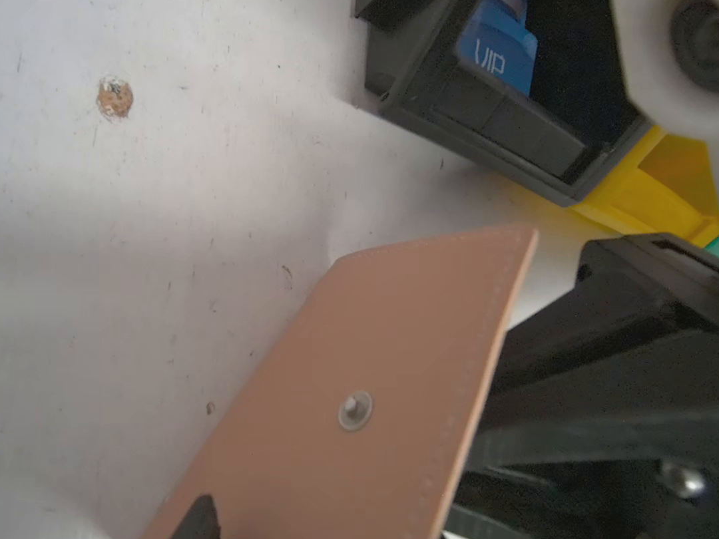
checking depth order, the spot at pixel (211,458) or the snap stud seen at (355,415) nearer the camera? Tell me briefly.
the snap stud seen at (355,415)
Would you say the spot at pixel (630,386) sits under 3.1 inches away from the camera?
No
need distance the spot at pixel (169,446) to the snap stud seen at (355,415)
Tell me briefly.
Around 2.5 inches, point to point.
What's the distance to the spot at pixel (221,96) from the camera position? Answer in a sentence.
That's 5.9 inches.
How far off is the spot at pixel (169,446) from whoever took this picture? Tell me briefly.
Estimated at 5.0 inches.
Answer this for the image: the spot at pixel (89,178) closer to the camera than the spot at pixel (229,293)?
Yes
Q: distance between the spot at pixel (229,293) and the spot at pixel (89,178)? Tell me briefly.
roughly 2.1 inches
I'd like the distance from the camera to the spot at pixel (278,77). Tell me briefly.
Around 6.5 inches.
